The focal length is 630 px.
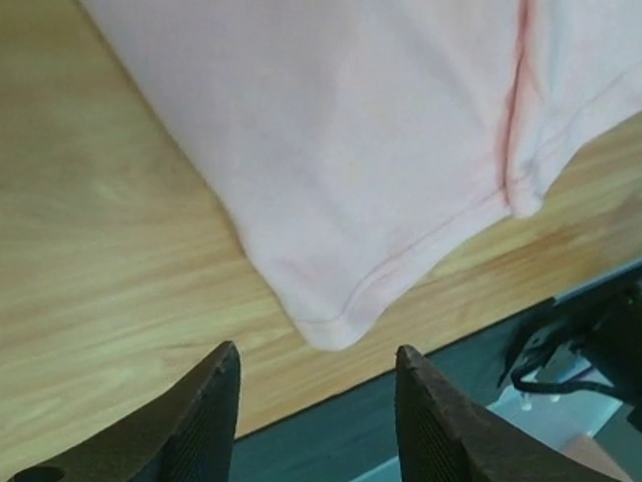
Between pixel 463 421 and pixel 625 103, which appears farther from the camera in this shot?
pixel 625 103

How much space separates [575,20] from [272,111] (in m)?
0.12

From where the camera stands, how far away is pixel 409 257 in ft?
0.85

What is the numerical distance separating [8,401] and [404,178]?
153mm

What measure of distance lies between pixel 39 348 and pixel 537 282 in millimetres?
291

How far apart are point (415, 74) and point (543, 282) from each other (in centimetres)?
22.9

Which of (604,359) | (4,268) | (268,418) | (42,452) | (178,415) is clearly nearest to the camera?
(178,415)

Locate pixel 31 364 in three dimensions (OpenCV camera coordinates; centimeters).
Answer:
(-8.9, 3.8, 18.9)

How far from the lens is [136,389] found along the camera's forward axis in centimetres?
22.7

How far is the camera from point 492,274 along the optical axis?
33.5 centimetres

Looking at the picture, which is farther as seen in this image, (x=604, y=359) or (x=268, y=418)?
(x=604, y=359)

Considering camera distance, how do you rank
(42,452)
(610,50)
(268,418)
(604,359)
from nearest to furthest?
(42,452) < (610,50) < (268,418) < (604,359)

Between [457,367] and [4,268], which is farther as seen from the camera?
[457,367]

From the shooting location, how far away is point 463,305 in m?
0.34

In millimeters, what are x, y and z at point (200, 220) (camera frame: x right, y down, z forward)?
(-36, -6, 189)

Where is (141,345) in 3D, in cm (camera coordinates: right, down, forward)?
(-6.1, 3.6, 21.1)

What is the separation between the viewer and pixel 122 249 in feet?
0.59

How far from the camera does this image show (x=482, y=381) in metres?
0.44

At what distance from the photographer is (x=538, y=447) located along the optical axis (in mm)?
87

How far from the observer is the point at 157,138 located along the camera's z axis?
0.16 m

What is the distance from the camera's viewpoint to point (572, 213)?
0.34m

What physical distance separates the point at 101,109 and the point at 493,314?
28.7 cm
